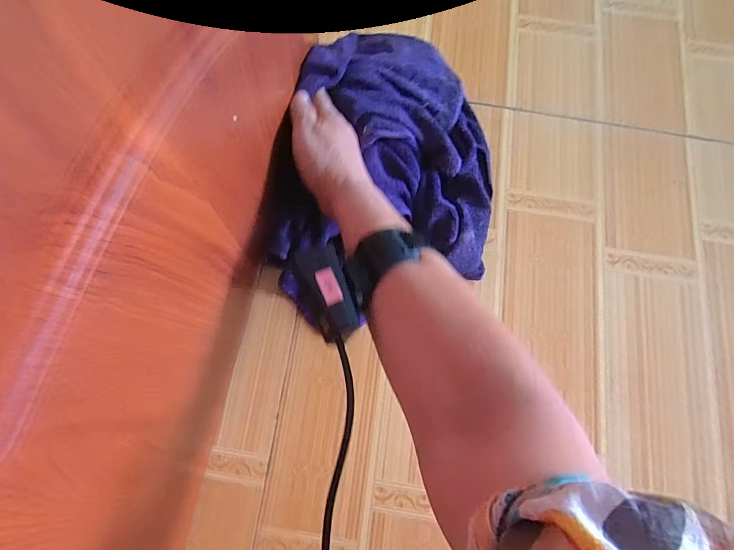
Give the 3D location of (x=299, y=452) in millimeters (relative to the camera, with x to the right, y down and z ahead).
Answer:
(-64, 164, 383)

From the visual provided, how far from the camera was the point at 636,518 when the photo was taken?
15.4 centimetres

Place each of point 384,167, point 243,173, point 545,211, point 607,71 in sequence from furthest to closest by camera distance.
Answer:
1. point 607,71
2. point 545,211
3. point 384,167
4. point 243,173

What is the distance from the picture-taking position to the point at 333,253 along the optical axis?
30.5 cm

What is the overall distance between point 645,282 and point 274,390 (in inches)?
15.47

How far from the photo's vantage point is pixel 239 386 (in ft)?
1.283

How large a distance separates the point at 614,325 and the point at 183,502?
16.85 inches

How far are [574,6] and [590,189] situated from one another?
24.6 centimetres

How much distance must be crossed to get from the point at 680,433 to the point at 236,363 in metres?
0.427

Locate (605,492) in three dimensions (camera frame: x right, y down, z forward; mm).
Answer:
(85, 78, 160)

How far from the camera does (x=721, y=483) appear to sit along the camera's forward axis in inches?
16.61

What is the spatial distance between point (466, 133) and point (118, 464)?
0.423 m

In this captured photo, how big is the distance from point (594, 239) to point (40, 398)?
19.30 inches

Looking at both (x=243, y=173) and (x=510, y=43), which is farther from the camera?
(x=510, y=43)

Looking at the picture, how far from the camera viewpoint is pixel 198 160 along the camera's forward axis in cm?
21.2

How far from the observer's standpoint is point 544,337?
43.5 centimetres

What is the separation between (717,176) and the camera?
0.501 metres

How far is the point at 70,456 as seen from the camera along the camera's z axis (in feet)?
0.483

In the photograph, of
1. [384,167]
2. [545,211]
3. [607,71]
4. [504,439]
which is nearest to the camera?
[504,439]

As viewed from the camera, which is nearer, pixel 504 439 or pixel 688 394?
pixel 504 439

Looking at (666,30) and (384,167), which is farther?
(666,30)

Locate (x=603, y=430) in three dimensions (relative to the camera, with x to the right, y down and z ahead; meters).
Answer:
(0.220, 0.147, 0.420)

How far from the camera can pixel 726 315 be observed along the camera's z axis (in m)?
0.461
